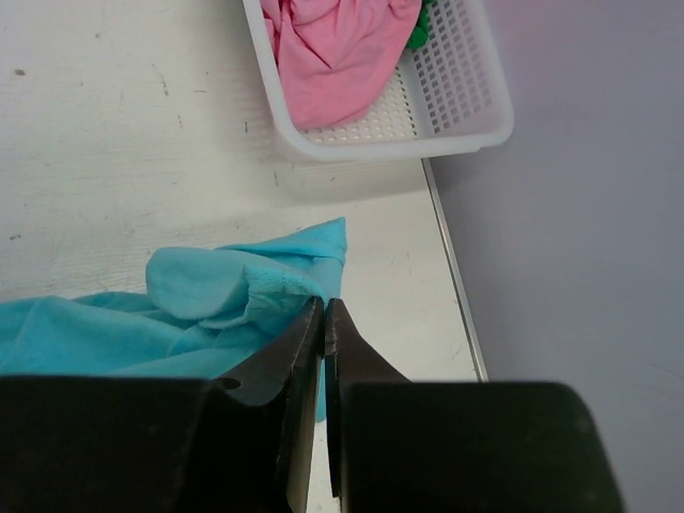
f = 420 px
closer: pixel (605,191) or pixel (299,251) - pixel (299,251)
